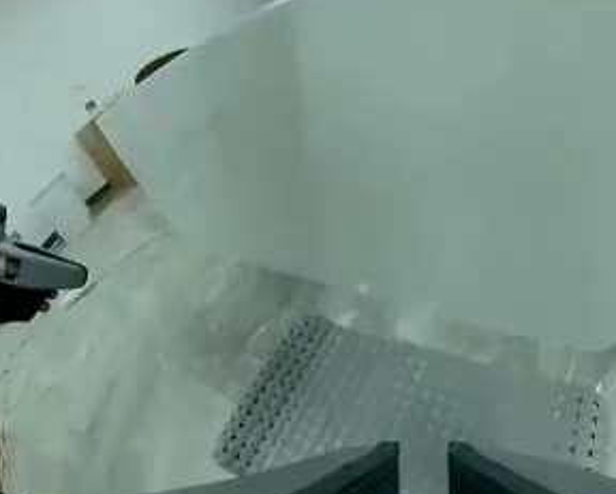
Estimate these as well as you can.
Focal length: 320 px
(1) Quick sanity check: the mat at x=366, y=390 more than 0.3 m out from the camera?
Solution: yes
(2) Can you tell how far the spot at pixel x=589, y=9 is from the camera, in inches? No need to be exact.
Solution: 6 in
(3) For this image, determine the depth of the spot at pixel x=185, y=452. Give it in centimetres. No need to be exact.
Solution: 64 cm
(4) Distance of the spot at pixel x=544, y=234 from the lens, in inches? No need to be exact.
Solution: 13 in
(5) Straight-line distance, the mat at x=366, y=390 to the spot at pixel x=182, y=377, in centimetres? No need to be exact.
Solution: 51 cm
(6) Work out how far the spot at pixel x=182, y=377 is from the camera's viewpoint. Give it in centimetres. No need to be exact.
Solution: 81 cm
